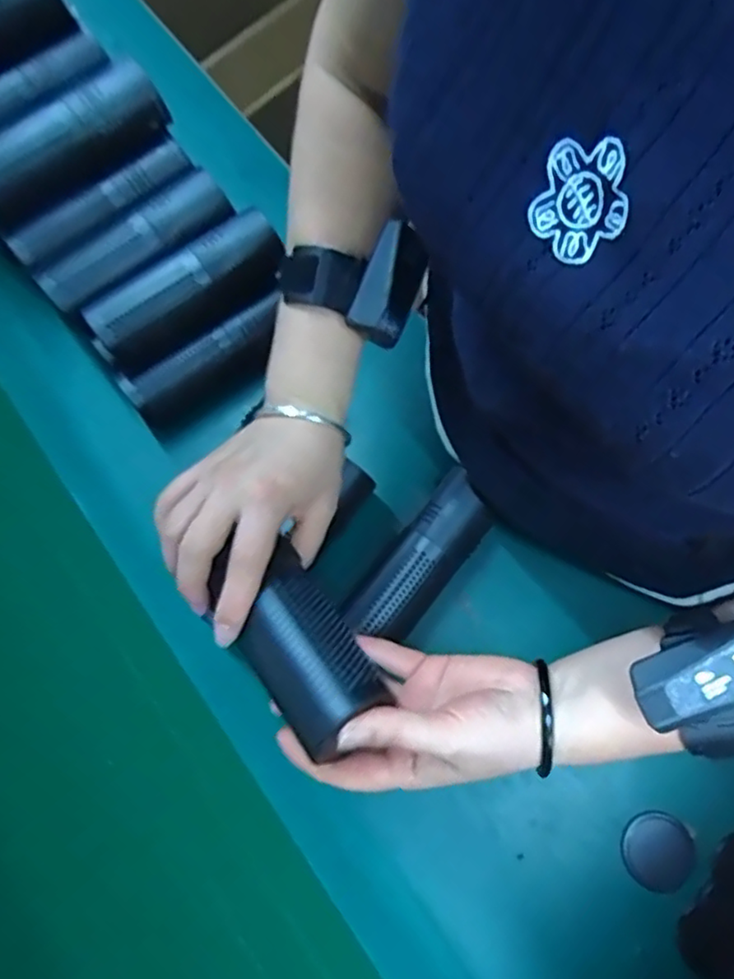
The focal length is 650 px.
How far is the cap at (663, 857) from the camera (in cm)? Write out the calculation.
Opposite edges: (658, 810), (658, 894)
Physical size ≈ 6.2 cm
Size in pixels = 894 − 810 = 84 px
Depth = focal length × physical size ÷ size in pixels = 650 × 6.2 ÷ 84 = 48.0 cm
